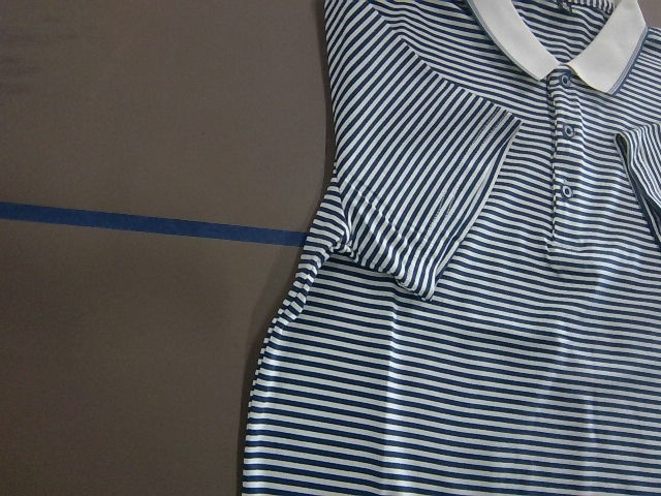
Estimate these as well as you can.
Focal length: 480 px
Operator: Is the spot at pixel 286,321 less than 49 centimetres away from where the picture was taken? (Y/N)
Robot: Y
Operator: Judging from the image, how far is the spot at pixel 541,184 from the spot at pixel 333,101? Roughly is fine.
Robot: Close to 17 centimetres.
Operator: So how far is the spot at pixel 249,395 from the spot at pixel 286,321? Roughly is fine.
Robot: Close to 5 centimetres.
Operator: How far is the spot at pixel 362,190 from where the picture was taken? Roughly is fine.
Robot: Roughly 32 centimetres from the viewpoint.
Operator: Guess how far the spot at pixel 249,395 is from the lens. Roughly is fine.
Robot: Approximately 28 centimetres.
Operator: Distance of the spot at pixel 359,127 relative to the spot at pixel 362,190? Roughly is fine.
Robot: My estimate is 5 centimetres.
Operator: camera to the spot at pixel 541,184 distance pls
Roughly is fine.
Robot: 37 centimetres, roughly.
